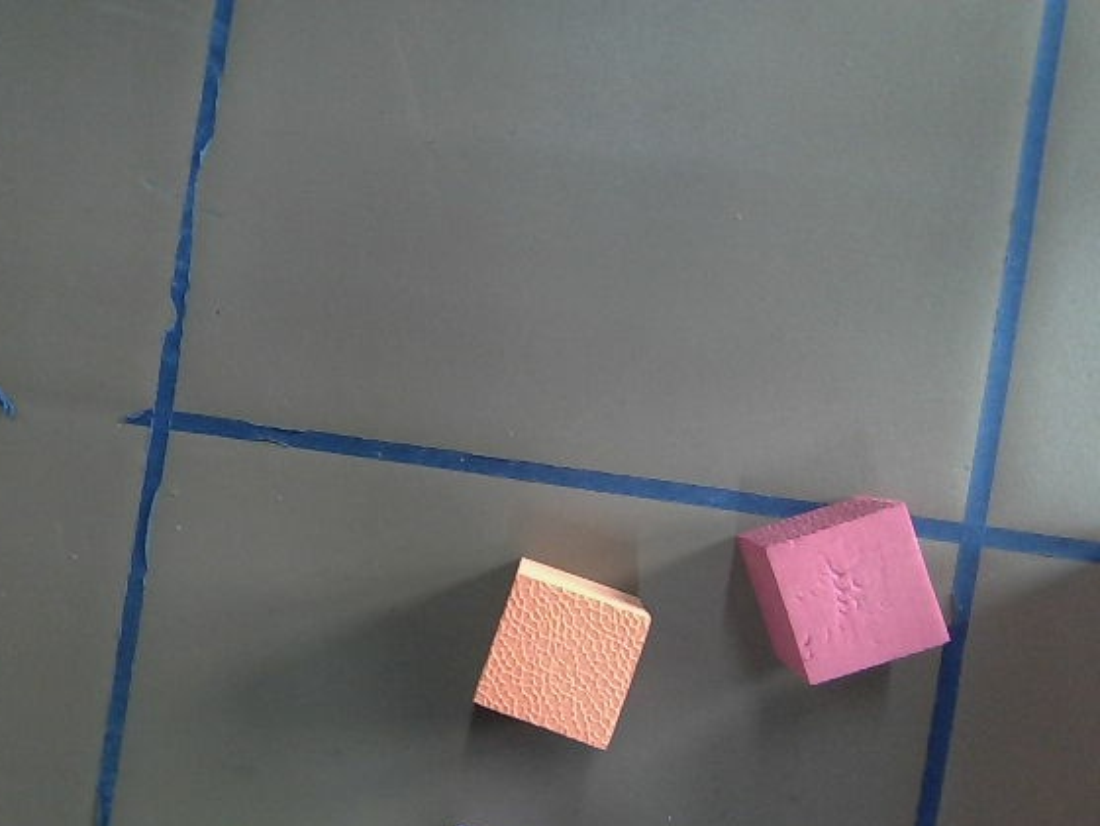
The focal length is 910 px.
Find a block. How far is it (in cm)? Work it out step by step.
Position in the image: (846, 593)
Opposite edges: (764, 615), (924, 562)
Size in pixels = sqrt((924 - 764)^2 + (615 - 562)^2) = 169 px
Actual size ≈ 7.2 cm
Depth = focal length * actual size / size in pixels = 910 * 7.2 / 169 = 38.8 cm
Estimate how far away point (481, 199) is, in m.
0.446
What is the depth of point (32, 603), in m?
0.466
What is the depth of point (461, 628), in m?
0.447
